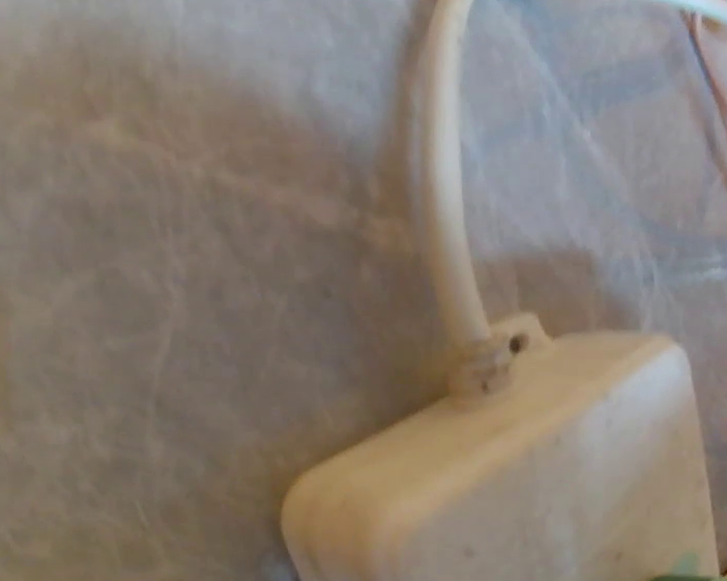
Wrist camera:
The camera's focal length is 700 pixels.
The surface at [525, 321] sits 129 mm from the camera.
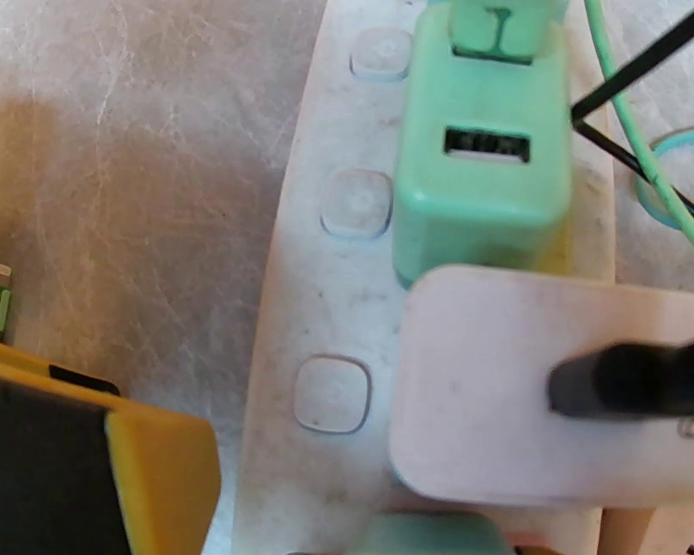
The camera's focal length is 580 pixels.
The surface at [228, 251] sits 161 mm from the camera.
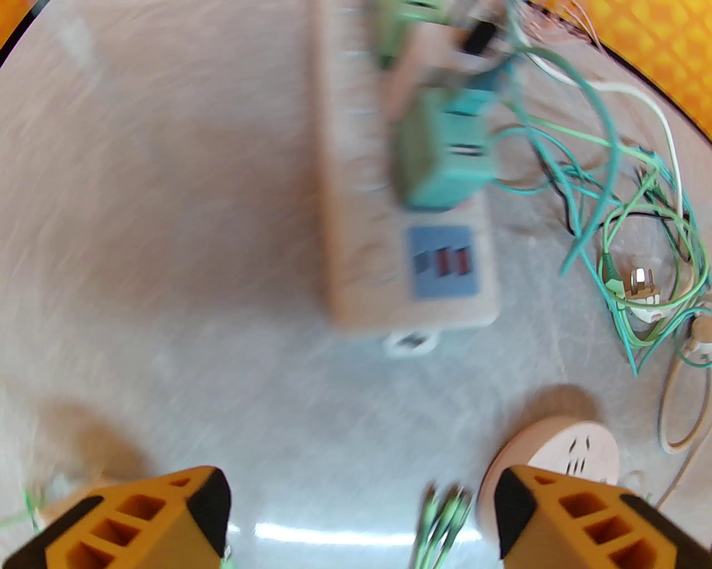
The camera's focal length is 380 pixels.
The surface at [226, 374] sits 174 mm from the camera.
